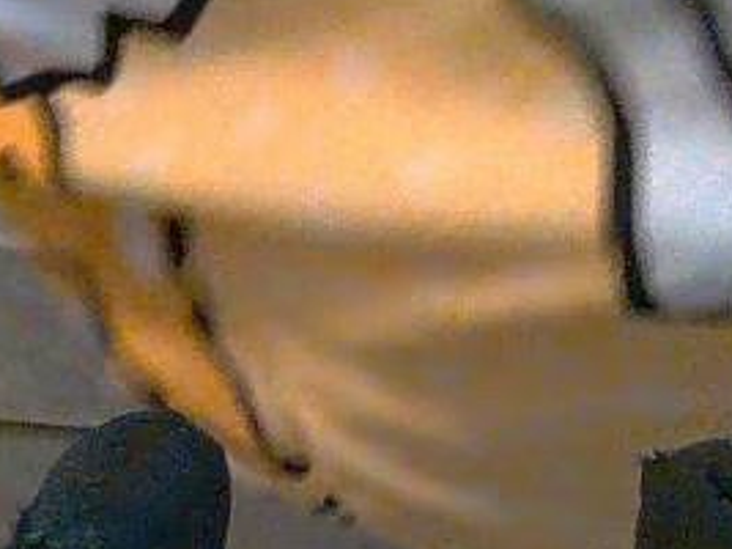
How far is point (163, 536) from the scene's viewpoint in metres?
0.077

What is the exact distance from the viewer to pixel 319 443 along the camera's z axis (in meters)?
0.331

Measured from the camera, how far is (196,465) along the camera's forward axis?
0.092 meters

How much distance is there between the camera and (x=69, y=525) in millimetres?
75

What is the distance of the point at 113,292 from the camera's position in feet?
1.064

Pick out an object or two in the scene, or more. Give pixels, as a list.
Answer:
- hanging blanket [544,56]

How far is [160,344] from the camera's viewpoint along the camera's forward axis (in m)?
0.336

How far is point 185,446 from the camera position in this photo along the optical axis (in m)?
0.093

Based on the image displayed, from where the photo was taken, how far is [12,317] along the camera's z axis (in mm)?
550
